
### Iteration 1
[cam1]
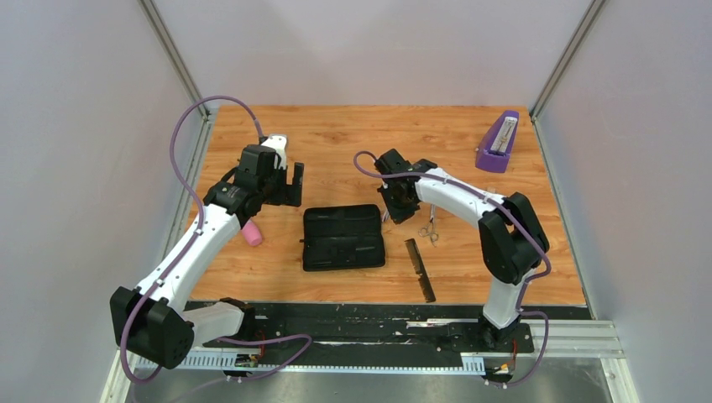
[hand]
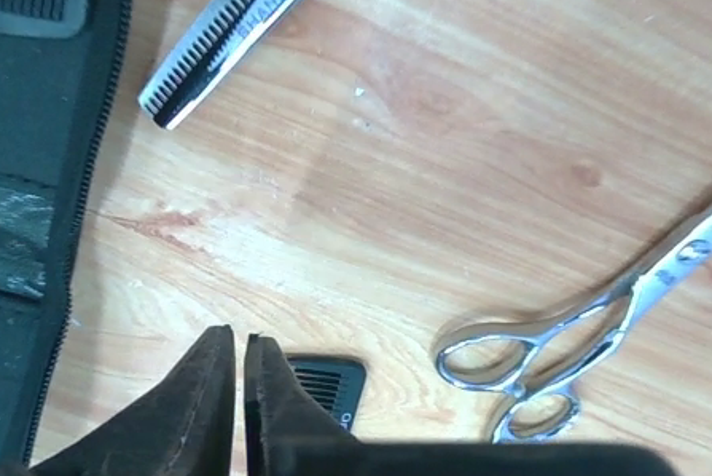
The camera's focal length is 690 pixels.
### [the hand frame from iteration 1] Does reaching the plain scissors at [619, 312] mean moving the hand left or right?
right

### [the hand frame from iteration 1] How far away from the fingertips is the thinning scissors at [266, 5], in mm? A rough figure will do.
74


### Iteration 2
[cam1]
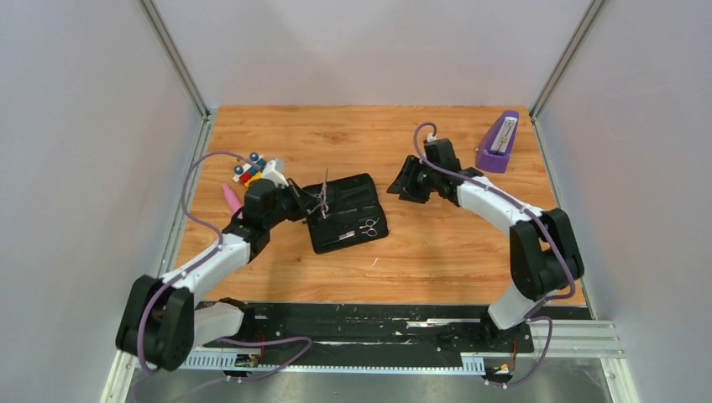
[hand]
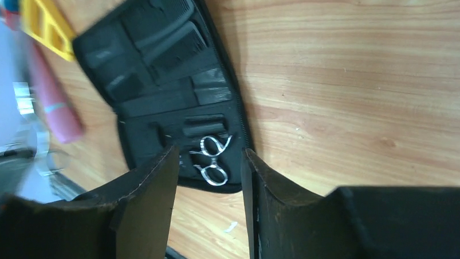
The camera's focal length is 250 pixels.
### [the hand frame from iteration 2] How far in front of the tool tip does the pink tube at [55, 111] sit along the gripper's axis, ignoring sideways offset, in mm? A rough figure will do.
209

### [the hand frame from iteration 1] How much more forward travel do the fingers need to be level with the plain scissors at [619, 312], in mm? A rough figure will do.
35

